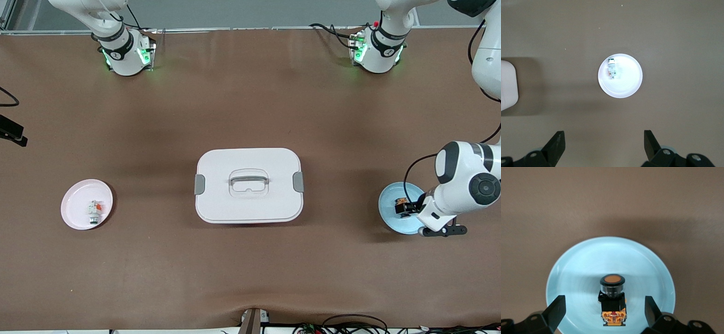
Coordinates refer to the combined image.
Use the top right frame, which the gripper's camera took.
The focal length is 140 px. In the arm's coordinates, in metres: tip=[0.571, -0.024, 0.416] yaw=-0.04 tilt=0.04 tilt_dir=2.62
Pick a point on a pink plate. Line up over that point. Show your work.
Pink plate: at (620, 76)
Spot straight below the gripper: (612, 88)
Offset right in the image ≈ 0.032 m
Offset up in the image ≈ 0.050 m
Image right, in the arm's axes = (cos(yaw), sin(yaw)) = (cos(-0.04), sin(-0.04)) = (0.999, -0.040)
Image up, in the arm's axes = (-sin(yaw), cos(yaw)) = (0.040, 0.999)
Move = offset right · image right + offset up · image up = 0.032 · (0.999, -0.040) + 0.050 · (0.040, 0.999) = (0.034, 0.049) m
Target = tip + move = (0.571, -0.024) + (0.034, 0.049) = (0.605, 0.025) m
Distance to move = √(0.034² + 0.049²) = 0.060 m
Lined up to begin with (within 0.02 m)? 0.060 ≥ 0.02, so no
